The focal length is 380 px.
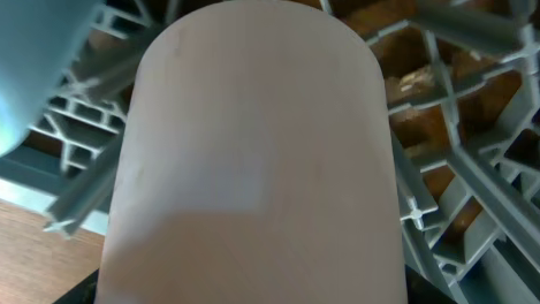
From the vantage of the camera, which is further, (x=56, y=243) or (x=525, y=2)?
(x=56, y=243)

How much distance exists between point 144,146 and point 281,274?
3.8 cm

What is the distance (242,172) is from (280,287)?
0.067 feet

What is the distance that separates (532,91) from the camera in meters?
0.177

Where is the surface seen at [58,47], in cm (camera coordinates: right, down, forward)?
(-7.1, -3.5, 12.1)

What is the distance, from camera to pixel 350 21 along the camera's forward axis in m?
0.179

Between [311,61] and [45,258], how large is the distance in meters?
0.263

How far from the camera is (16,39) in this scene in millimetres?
104

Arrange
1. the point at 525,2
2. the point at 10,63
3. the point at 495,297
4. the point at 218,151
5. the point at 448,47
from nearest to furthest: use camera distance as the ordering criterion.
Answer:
the point at 218,151 → the point at 10,63 → the point at 525,2 → the point at 448,47 → the point at 495,297

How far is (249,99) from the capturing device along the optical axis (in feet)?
0.238

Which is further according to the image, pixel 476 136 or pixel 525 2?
pixel 476 136

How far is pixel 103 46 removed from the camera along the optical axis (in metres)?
0.179

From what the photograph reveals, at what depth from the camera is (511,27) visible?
0.096 m

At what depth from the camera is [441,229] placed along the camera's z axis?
21.4 centimetres

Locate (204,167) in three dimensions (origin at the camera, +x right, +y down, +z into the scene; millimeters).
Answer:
(-12, 3, 69)

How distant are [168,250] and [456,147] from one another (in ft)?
0.560

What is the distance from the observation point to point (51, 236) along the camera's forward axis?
0.249 meters

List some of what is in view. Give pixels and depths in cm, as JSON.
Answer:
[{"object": "pink cup", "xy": [255, 168], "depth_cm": 6.8}]
